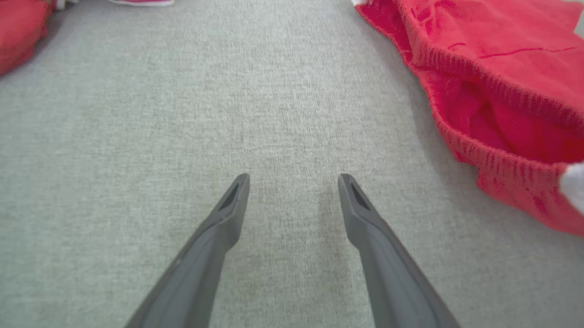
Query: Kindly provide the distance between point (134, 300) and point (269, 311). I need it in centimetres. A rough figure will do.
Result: 5
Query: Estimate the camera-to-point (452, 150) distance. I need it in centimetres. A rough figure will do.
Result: 12
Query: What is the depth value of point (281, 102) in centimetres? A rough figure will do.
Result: 13
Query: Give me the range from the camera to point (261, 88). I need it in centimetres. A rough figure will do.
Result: 13
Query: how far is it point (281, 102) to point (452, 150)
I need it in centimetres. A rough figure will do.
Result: 10
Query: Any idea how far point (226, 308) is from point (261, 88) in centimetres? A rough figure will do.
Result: 11
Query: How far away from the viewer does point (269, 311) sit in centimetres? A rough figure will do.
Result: 9
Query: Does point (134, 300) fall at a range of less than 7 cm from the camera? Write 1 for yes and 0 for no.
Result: 0
